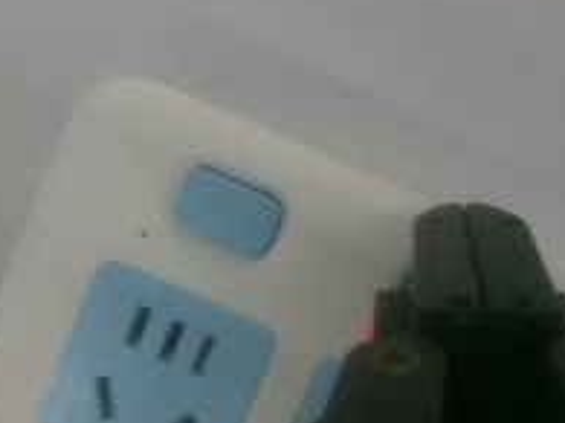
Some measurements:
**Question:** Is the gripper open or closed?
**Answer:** The gripper looks closed, with its two fingers together.

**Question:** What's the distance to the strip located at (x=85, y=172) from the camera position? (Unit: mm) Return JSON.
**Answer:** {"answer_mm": 119}

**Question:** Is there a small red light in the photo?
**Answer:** Yes, there is.

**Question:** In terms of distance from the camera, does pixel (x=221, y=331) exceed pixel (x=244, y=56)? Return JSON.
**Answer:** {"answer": false}

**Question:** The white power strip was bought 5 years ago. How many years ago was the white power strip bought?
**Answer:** 5 years ago

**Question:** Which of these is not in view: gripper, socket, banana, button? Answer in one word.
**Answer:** Banana

